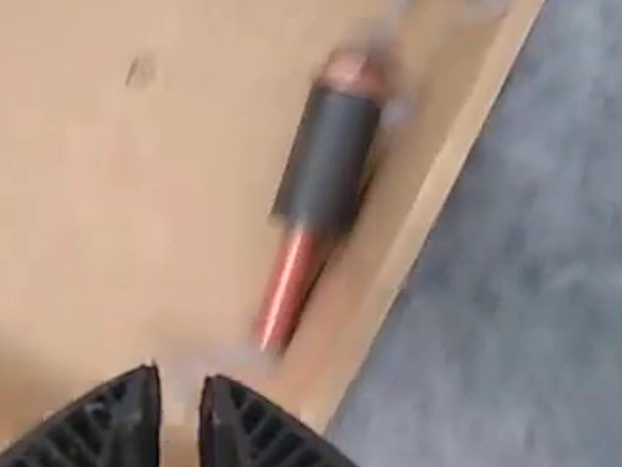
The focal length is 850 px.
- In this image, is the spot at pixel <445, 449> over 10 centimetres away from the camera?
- Yes.
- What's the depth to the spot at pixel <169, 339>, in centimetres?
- 22.6 centimetres.
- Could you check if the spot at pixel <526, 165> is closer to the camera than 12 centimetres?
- No.
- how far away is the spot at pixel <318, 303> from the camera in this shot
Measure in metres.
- 0.225 metres.
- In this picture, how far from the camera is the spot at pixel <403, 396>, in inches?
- 8.8 inches.
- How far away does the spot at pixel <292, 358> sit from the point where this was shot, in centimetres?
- 22.3 centimetres.
